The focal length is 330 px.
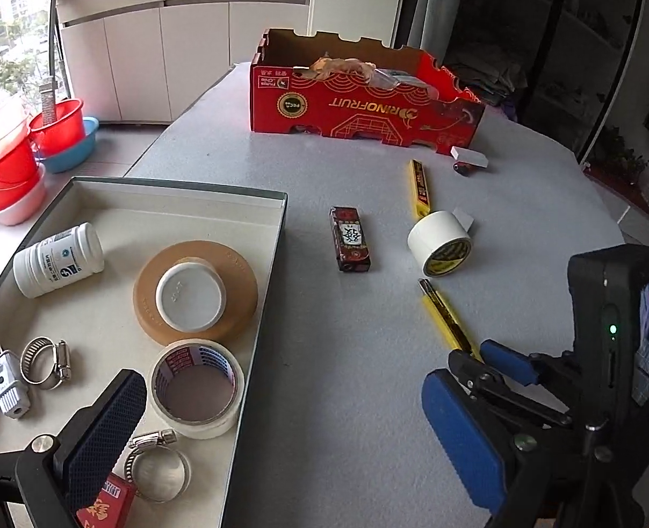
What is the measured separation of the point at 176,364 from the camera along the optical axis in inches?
6.62

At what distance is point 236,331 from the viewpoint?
0.624ft

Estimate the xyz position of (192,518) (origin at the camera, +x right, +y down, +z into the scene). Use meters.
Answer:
(-0.066, 0.136, 0.126)

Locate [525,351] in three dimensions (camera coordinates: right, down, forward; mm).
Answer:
(171, 70, 234)

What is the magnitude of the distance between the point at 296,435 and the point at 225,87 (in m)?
0.498

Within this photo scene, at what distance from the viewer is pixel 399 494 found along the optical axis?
0.157m

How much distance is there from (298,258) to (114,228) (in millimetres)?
161

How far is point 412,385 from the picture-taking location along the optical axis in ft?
0.668

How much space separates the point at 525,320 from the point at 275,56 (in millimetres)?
531

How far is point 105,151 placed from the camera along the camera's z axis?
1.177 m

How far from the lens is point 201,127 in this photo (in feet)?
1.206

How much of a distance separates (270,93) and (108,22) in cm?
123.0

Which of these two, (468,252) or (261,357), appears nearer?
(261,357)

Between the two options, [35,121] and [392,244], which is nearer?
[392,244]

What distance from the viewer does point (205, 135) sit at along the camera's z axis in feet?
1.165

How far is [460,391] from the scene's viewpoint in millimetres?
92

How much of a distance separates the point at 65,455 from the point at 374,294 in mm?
220

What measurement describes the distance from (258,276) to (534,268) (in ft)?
0.917

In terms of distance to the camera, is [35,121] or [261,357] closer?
[261,357]

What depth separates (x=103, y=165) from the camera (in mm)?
1111

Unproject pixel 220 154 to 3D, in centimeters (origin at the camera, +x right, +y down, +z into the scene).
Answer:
(-11.0, -12.0, 33.3)

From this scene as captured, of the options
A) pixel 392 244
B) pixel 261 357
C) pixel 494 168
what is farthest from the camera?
pixel 494 168

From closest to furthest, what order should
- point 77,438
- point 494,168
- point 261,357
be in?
point 77,438 → point 261,357 → point 494,168
